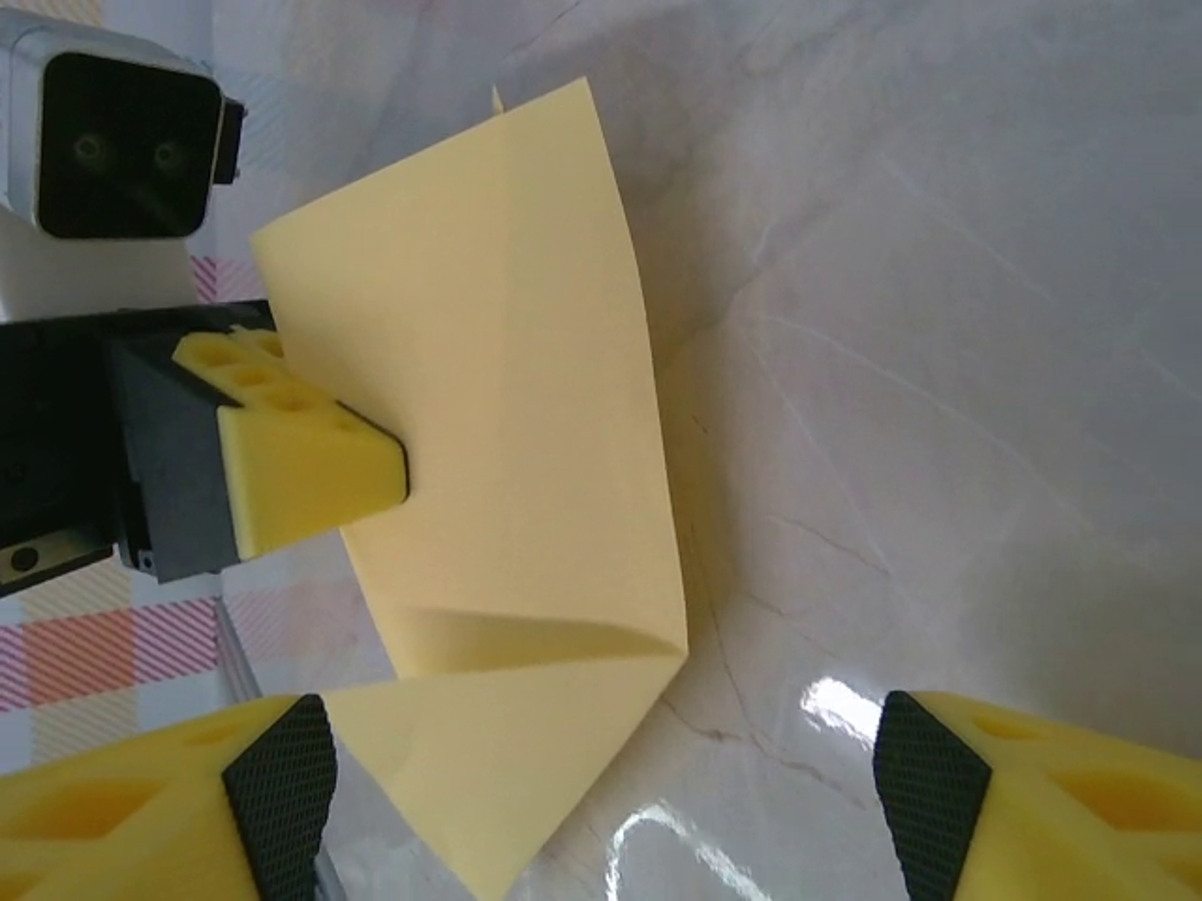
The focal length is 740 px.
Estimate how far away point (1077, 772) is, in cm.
6.8
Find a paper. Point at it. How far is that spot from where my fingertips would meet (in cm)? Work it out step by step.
Where the fingertips would meet: pixel (603, 731), depth ~ 9.3 cm
Paper: pixel (457, 295), depth ~ 15.0 cm
Ahead = object depth - fingertip depth = 15.0 - 9.3 = 5.7 cm
Right of the fingertips ~ -2.9 cm
Down from the fingertips ~ -6.7 cm
Straight-line distance = sqrt(ahead**2 + right**2 + down**2) = sqrt(5.7**2 + (-2.9)**2 + (-6.7)**2) = 9.3 cm
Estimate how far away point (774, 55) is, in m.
0.125
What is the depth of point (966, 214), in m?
0.099
